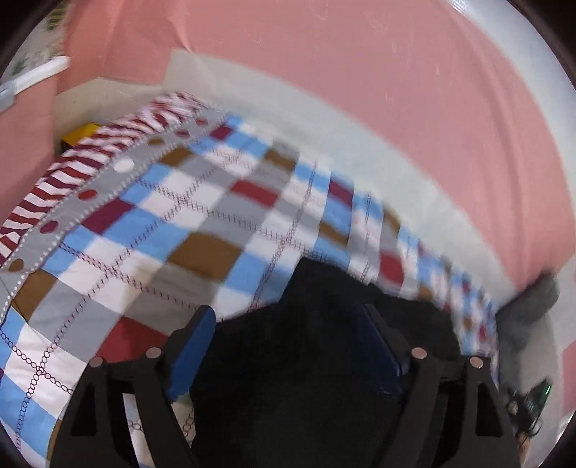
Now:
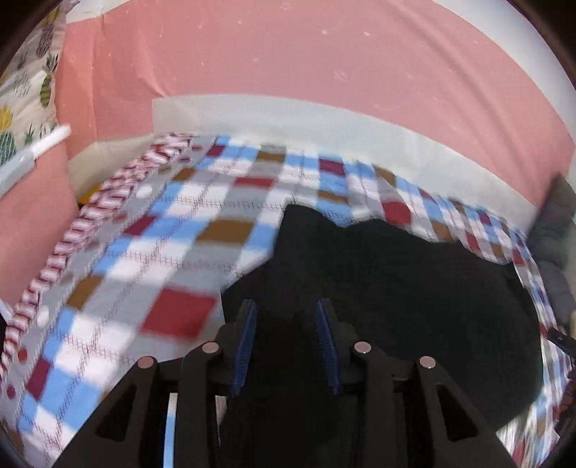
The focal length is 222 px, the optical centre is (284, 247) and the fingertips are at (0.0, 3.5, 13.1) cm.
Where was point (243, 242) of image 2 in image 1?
[225, 274]
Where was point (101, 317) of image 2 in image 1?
[49, 337]
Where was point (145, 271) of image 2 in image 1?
[103, 285]
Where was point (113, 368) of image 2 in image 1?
[65, 399]
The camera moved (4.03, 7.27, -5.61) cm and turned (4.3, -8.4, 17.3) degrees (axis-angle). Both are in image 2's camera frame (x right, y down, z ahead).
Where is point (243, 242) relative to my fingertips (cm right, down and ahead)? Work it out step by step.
In image 1: (225, 274)
Lens distortion: small
Corrected for the turn = (225, 274) rotated by (-4.3, 8.4, -17.3) degrees = (271, 301)
Parallax in y = 301 - 242 = 59 px
Pixels from centre = 301 - 247 = 54 px
Depth = (focal length * move down - pixels from centre * move ahead) / parallax = (222 * 7.27 - 54 * (-5.61)) / 59 = (1613.94 - (-302.94)) / 59 = 1916.88 / 59 = 32.5 cm
Right of the camera = (x - centre x) * depth / focal length = (243 - 284) * 32.5 / 222 = -6.0 cm
Down from the camera = (y - centre y) * depth / focal length = (242 - 247) * 32.5 / 222 = -0.7 cm
From the fingertips = (right, down, depth) - fingertips = (-6.0, -0.7, 32.5) - (0.0, 3.5, 13.1) = (-6.0, -4.2, 19.4) cm
Between the fingers? no
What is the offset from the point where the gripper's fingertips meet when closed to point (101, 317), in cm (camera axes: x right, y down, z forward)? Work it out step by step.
In image 1: (49, 337)
Lens distortion: too large to triangulate
Depth: about 18.5 cm
Right of the camera: about -21.6 cm
Down from the camera: about 8.3 cm
From the fingertips = (right, down, depth) - fingertips = (-21.6, 8.3, 18.5) - (0.0, 3.5, 13.1) = (-21.6, 4.8, 5.4) cm
Between the fingers? no
